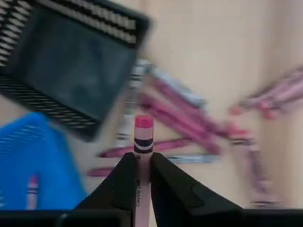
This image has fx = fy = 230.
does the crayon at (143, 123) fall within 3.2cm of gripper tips yes
